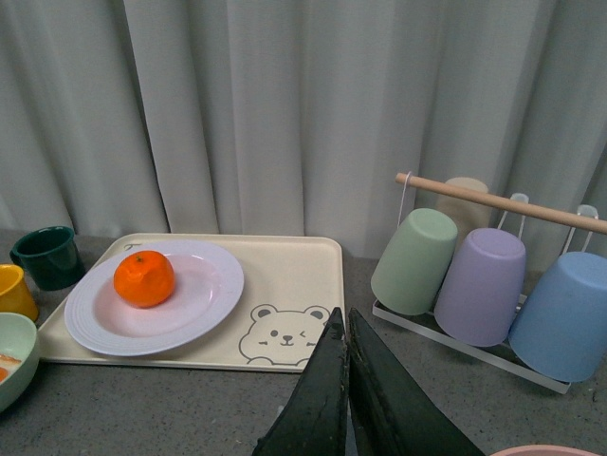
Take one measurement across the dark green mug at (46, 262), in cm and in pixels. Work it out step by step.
Actual size ≈ 9.2 cm
Edges: (37, 230), (55, 289)
Apparent size = √((55 − 37)² + (289 − 230)²) = 62 px
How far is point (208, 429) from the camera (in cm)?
36.1
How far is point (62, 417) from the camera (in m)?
0.373
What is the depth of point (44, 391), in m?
0.399
